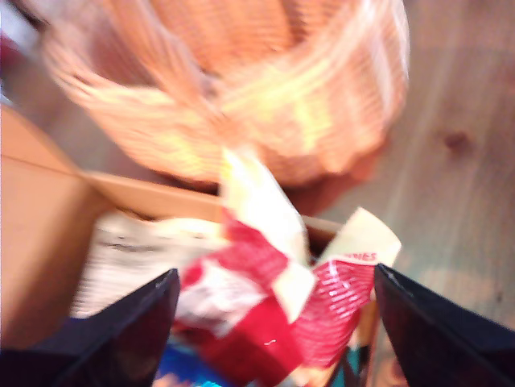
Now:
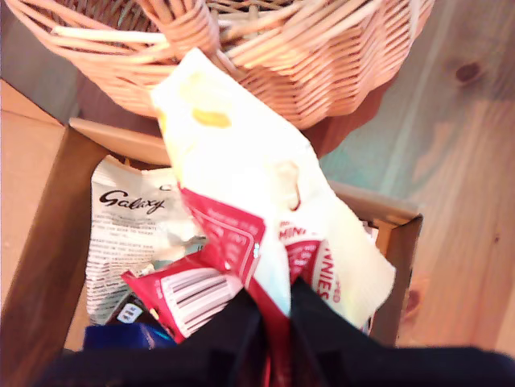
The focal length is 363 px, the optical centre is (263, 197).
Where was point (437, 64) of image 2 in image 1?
[425, 134]
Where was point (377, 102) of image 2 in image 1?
[370, 166]
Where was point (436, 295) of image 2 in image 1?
hidden
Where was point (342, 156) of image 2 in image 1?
[336, 213]
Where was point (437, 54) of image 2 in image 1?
[425, 126]
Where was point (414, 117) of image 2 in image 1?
[406, 179]
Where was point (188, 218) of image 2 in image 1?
[182, 261]
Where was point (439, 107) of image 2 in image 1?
[430, 170]
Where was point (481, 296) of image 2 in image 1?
hidden
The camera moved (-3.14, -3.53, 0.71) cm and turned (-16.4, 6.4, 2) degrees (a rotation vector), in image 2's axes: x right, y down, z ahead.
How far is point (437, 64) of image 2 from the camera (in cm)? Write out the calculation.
Same point in image 1: (425, 134)
Lens distortion: small
Corrected for the turn = (425, 134) rotated by (16.4, -6.4, -2) degrees = (387, 18)
Shift in x = 387 − 437 = -50 px
Pixels from centre = 387 − 263 = 124 px
Depth = (focal length × move right − pixels from centre × move ahead) / shift = (363 × (-3.14) − 124 × 0.71) / (-50) = (-1139.82 − 88.04) / (-50) = -1227.86 / (-50) = 24.6 cm
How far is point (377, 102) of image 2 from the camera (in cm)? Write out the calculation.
Same point in image 1: (370, 166)
Lens distortion: small
Corrected for the turn = (370, 166) rotated by (16.4, -6.4, -2) degrees = (330, 55)
Shift in x = 330 − 377 = -47 px
Pixels from centre = 330 − 263 = 67 px
Depth = (focal length × move right − pixels from centre × move ahead) / shift = (363 × (-3.14) − 67 × 0.71) / (-47) = (-1139.82 − 47.57) / (-47) = -1187.39 / (-47) = 25.3 cm
